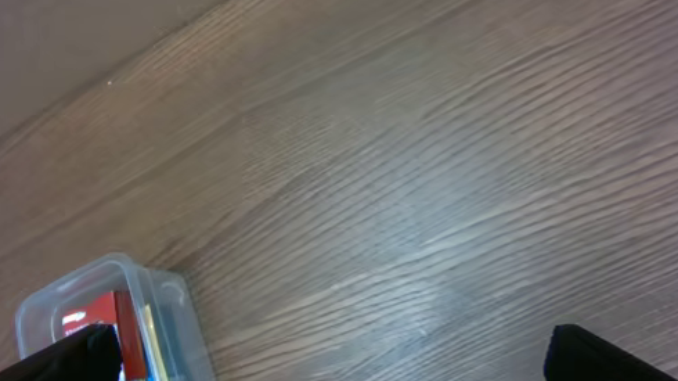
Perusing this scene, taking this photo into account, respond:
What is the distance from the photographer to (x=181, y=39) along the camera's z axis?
0.558 meters

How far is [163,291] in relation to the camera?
47.3 centimetres

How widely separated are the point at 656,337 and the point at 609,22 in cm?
28.1

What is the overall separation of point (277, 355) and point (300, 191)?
0.540 ft

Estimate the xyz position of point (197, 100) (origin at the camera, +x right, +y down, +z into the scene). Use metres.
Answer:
(-0.170, -0.108, 0.532)

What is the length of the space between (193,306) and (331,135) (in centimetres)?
23.6

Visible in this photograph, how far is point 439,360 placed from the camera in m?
0.402

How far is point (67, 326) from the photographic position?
17.25 inches

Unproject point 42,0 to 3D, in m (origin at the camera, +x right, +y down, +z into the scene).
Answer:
(-0.323, -0.206, 0.472)

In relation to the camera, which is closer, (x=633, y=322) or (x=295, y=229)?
(x=633, y=322)

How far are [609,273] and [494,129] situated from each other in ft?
0.519

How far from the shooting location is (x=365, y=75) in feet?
1.574

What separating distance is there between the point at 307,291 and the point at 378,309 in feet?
0.237

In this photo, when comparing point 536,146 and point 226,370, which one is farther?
point 226,370

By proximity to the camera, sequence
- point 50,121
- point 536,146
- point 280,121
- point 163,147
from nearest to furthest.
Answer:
point 536,146
point 280,121
point 163,147
point 50,121

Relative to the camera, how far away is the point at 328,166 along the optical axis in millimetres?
469

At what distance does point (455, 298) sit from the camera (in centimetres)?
40.9

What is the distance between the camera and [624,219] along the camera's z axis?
0.386 m

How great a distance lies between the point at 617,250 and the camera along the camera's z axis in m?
0.383

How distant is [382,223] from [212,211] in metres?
0.191

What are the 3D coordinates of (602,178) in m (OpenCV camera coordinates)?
(0.231, -0.011, 0.398)

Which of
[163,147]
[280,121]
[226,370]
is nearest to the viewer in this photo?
[226,370]

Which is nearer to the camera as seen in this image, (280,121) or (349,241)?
(349,241)
